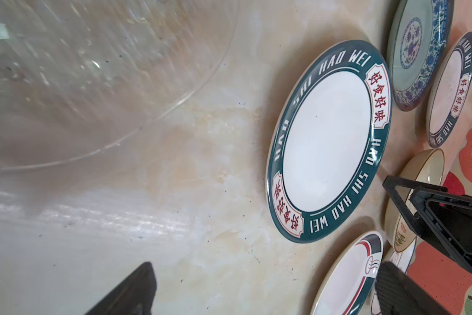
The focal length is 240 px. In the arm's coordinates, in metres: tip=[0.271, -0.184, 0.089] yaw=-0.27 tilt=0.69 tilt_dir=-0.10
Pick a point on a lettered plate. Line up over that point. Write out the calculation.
Lettered plate: pixel (332, 131)
Spot straight below the gripper: (186, 187)
Gap right in the image ≈ 0.146 m
Gap up in the image ≈ 0.005 m
Image right, in the arm's axes = (cos(yaw), sin(yaw)) = (cos(-0.27), sin(-0.27)) = (0.964, -0.267)
Image up, in the arm's axes = (-sin(yaw), cos(yaw)) = (0.267, 0.964)
Move = gap right · image right + gap up · image up = 0.146 · (0.964, -0.267) + 0.005 · (0.267, 0.964) = (0.142, -0.034) m
Goal = tip + move = (0.271, -0.184) + (0.142, -0.034) = (0.413, -0.218) m
Distance to move = √(0.142² + (-0.034)²) = 0.146 m
Lined up before moving (within 0.02 m)? 0.146 ≥ 0.02, so no
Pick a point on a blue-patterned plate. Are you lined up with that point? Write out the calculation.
Blue-patterned plate: pixel (423, 20)
Spot straight below the gripper: (186, 187)
Gap right in the image ≈ 0.306 m
Gap up in the image ≈ 0.106 m
Image right, in the arm's axes = (cos(yaw), sin(yaw)) = (cos(-0.27), sin(-0.27)) = (0.964, -0.267)
Image up, in the arm's axes = (-sin(yaw), cos(yaw)) = (0.267, 0.964)
Move = gap right · image right + gap up · image up = 0.306 · (0.964, -0.267) + 0.106 · (0.267, 0.964) = (0.323, 0.020) m
Goal = tip + move = (0.271, -0.184) + (0.323, 0.020) = (0.594, -0.164) m
Distance to move = √(0.323² + 0.020²) = 0.324 m
Lined up (within 0.02 m)? 0.324 ≥ 0.02, so no
